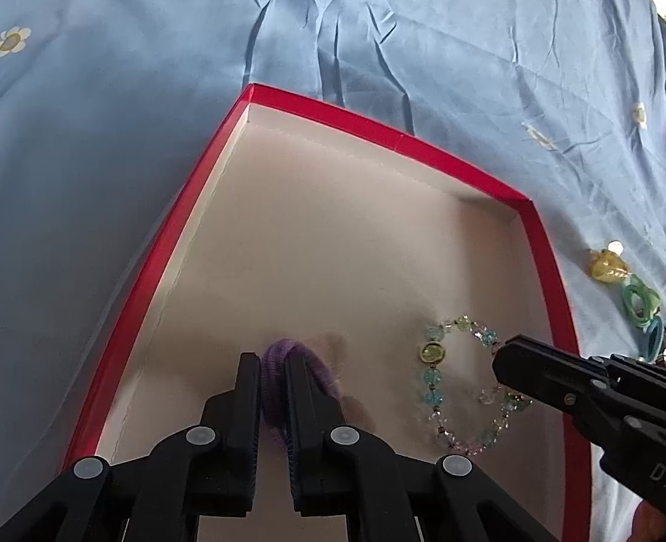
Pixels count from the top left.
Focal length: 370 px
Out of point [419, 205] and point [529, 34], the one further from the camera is point [529, 34].
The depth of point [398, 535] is 2 inches.
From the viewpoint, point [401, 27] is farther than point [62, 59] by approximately 5 inches.
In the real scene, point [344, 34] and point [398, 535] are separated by 15 inches, point to point.
